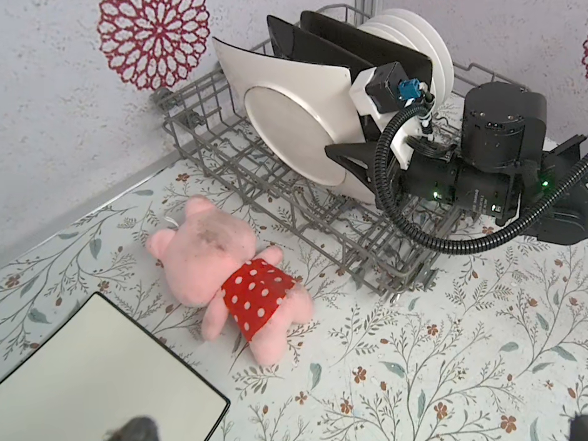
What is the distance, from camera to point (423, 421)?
447 mm

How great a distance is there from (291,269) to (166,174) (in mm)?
261

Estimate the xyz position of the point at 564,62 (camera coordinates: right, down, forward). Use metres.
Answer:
(0.481, -0.265, 0.665)

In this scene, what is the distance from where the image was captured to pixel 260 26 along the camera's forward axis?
2.504 feet

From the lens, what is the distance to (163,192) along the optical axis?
0.676 m

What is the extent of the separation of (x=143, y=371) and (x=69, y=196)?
307 millimetres

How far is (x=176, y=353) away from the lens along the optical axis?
0.523 m

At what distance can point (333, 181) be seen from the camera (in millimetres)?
520

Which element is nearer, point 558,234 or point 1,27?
point 558,234

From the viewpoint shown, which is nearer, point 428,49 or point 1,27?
point 1,27

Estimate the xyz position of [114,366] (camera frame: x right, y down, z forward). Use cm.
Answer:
(-18.9, 14.8, 51.0)

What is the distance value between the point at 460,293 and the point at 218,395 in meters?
0.312

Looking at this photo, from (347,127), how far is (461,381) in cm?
30.2

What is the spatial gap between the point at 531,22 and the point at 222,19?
0.534 metres

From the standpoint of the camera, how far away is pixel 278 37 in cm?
55.6

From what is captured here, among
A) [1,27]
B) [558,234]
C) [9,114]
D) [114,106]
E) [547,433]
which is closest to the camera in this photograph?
[558,234]

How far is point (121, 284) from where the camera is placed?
0.583 metres

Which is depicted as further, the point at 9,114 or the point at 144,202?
the point at 144,202

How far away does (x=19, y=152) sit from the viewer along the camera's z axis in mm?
605

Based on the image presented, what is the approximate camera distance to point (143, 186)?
2.249 ft

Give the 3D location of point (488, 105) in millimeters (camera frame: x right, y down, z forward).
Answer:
(163, -91, 328)

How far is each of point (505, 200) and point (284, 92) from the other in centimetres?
25.5

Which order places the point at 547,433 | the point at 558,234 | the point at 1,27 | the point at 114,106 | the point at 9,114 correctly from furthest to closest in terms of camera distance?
the point at 114,106
the point at 9,114
the point at 1,27
the point at 547,433
the point at 558,234
